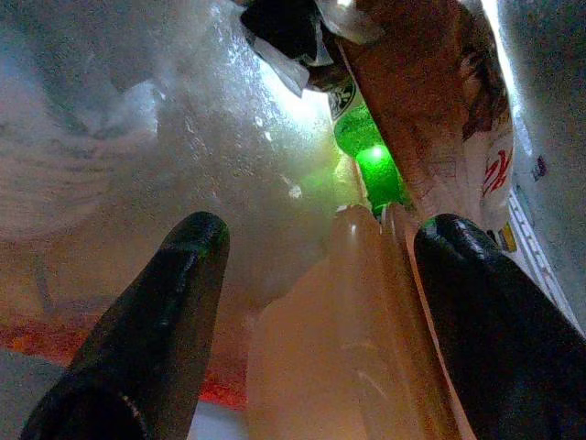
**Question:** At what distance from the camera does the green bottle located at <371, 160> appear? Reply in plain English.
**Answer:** I'd estimate 368 millimetres.

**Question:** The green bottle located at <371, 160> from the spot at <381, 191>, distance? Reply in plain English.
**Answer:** About 32 millimetres apart.

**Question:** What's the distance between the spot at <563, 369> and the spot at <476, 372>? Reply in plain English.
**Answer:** 17 millimetres

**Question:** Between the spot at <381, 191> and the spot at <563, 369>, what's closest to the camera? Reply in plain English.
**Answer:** the spot at <563, 369>

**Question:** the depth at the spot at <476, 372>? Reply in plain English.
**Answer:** The depth is 70 millimetres.

